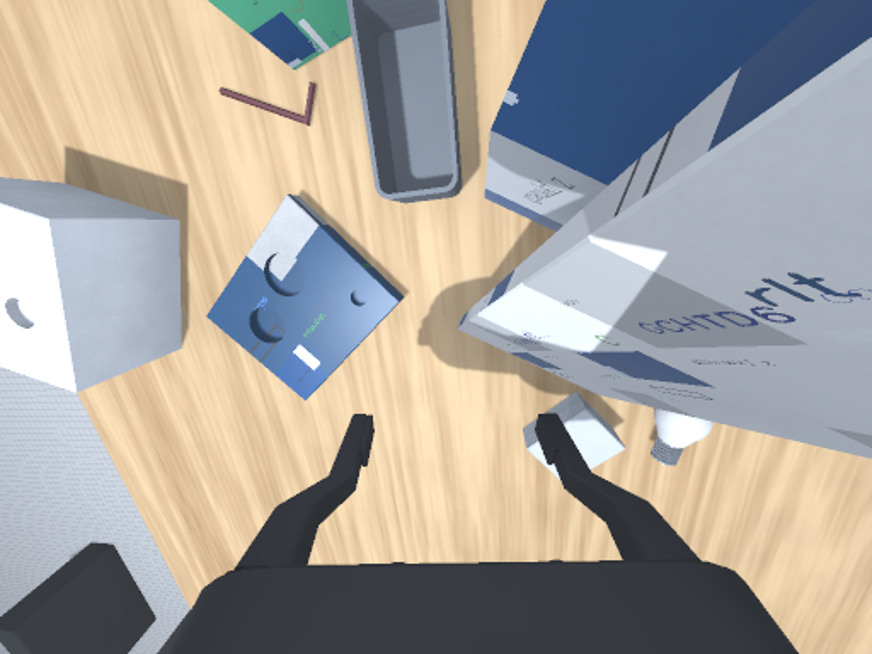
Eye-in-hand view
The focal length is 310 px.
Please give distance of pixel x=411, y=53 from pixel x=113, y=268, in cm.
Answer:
16.8
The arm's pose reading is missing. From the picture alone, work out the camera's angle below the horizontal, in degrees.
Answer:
69
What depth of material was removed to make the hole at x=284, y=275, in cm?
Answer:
0.4
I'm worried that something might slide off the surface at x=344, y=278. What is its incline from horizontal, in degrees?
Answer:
0
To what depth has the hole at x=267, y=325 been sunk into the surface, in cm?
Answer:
0.6
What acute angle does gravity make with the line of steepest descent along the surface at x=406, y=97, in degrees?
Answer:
90
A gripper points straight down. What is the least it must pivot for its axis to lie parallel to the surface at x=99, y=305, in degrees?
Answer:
0
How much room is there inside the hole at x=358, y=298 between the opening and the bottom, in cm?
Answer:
0.3
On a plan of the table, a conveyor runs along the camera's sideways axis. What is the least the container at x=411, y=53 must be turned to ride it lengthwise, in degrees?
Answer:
84
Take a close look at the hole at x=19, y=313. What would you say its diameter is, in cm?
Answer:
1.4
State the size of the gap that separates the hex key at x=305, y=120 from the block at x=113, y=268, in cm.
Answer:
6.9
